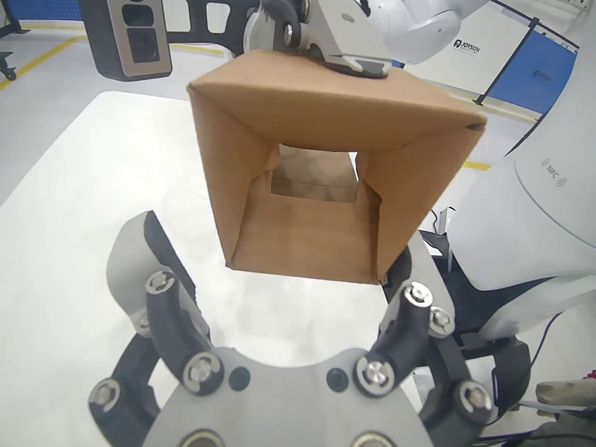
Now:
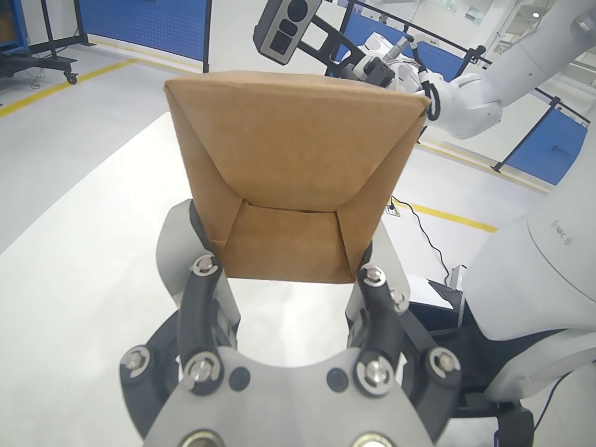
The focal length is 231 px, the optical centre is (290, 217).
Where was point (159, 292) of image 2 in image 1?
[115, 308]
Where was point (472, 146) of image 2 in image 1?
[450, 80]
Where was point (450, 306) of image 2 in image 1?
[439, 253]
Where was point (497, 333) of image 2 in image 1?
[487, 284]
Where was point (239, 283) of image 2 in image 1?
[205, 280]
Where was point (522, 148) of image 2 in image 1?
[503, 77]
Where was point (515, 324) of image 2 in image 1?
[506, 274]
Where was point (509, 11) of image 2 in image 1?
out of view
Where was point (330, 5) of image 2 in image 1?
out of view
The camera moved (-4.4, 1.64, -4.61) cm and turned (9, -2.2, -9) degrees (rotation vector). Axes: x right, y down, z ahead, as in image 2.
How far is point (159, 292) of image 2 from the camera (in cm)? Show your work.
Same point in image 1: (115, 308)
Lens distortion: too large to triangulate
Depth by eye ≈ 30.6 cm
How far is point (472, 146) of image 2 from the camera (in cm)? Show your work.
Same point in image 1: (450, 80)
Lens distortion: too large to triangulate
Depth by eye ≈ 323.2 cm
